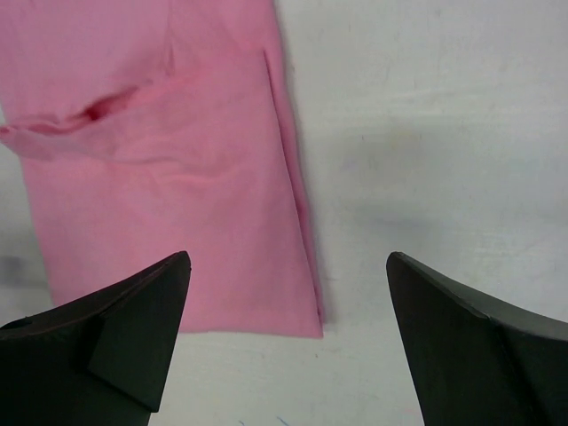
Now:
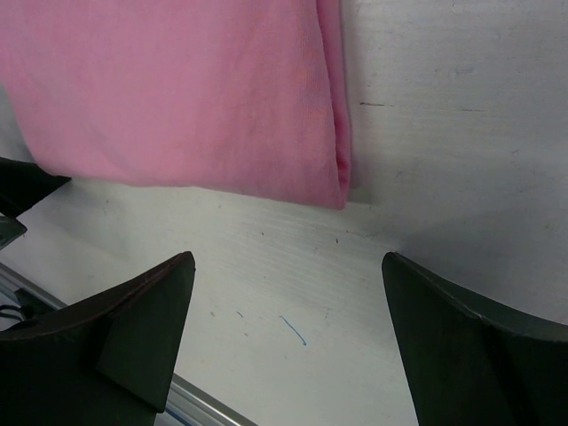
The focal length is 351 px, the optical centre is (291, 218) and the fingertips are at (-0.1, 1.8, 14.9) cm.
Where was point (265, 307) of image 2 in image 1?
[264, 412]
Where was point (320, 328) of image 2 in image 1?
[308, 419]
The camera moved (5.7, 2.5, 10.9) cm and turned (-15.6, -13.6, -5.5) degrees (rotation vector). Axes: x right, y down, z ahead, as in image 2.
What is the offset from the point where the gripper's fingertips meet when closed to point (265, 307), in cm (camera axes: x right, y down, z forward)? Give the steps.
Match in image 1: (264, 412)
Lens distortion: small
Corrected for the turn = (264, 412) rotated by (15.6, 13.6, 5.5) degrees = (334, 302)
Parallax in x = 334 − 265 = 69 px
Pixels from centre = 334 − 291 = 43 px
Depth = (focal length × move right − pixels from centre × move ahead) ÷ parallax = (351 × 5.7 − 43 × 10.9) ÷ 69 = (2000.7 − 468.7) ÷ 69 = 1532 ÷ 69 = 22.2 cm
Right of the camera = (x − centre x) × depth ÷ focal length = (265 − 291) × 22.2 ÷ 351 = -1.6 cm
Down from the camera = (y − centre y) × depth ÷ focal length = (307 − 218) × 22.2 ÷ 351 = 5.6 cm
Offset = (right, down, depth) − fingertips = (-1.6, 5.6, 22.2) − (-0.1, 1.8, 14.9) = (-1.5, 3.8, 7.3) cm
Is that point where the fingertips would close? no
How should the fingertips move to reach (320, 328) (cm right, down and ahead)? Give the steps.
Match in image 1: (308, 419)
Lens distortion: small
Corrected for the turn = (308, 419) rotated by (15.6, 13.6, 5.5) degrees = (374, 315)
Parallax in x = 374 − 320 = 54 px
Pixels from centre = 374 − 291 = 83 px
Depth = (focal length × move right − pixels from centre × move ahead) ÷ parallax = (351 × 5.7 − 83 × 10.9) ÷ 54 = (2000.7 − 904.7) ÷ 54 = 1096 ÷ 54 = 20.3 cm
Right of the camera = (x − centre x) × depth ÷ focal length = (320 − 291) × 20.3 ÷ 351 = 1.7 cm
Down from the camera = (y − centre y) × depth ÷ focal length = (328 − 218) × 20.3 ÷ 351 = 6.4 cm
Offset = (right, down, depth) − fingertips = (1.7, 6.4, 20.3) − (-0.1, 1.8, 14.9) = (1.8, 4.6, 5.4) cm
Is that point where the fingertips would close? no
